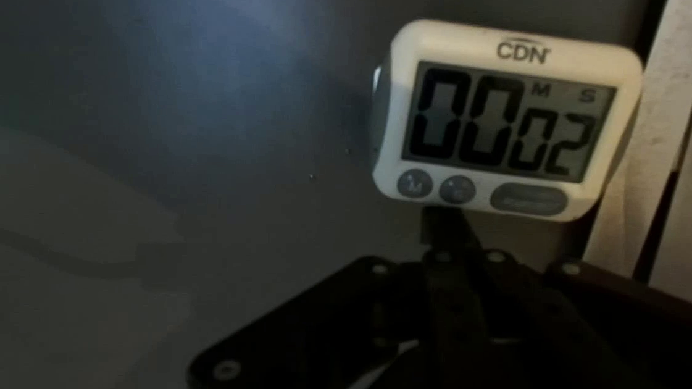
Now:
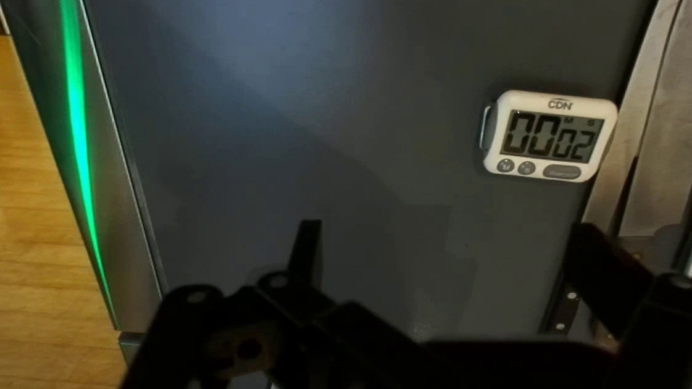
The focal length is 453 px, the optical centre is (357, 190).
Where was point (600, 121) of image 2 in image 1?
[608, 92]
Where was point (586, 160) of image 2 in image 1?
[577, 177]
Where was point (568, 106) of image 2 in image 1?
[540, 56]
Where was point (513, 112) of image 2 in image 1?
[424, 67]
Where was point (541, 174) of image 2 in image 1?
[487, 203]
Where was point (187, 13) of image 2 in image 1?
out of view
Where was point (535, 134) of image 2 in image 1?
[472, 119]
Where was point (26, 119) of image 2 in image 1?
out of view
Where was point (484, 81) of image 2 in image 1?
[374, 14]
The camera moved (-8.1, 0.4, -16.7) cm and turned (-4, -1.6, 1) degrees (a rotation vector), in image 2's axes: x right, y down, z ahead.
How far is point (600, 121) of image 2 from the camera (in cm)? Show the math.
In image 1: (608, 92)
Lens distortion: small
Without the rotation = (608, 92) rotated by (4, 1.6, -1) degrees = (628, 52)
Parallax in y = 52 - 121 = -69 px
Pixels from centre = 52 - 190 = -138 px
Depth = (focal length * move down - pixels from centre * move ahead) / parallax = (453 * 0.4 - (-138) * (-16.7)) / (-69) = (181.2 - 2304.6) / (-69) = -2123.4 / (-69) = 30.8 cm
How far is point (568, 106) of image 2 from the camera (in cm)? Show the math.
In image 1: (540, 56)
Lens distortion: small
Without the rotation = (540, 56) rotated by (4, 1.6, -1) degrees = (557, 16)
Parallax in y = 16 - 106 = -90 px
Pixels from centre = 16 - 190 = -174 px
Depth = (focal length * move down - pixels from centre * move ahead) / parallax = (453 * 0.4 - (-174) * (-16.7)) / (-90) = (181.2 - 2905.8) / (-90) = -2724.6 / (-90) = 30.3 cm
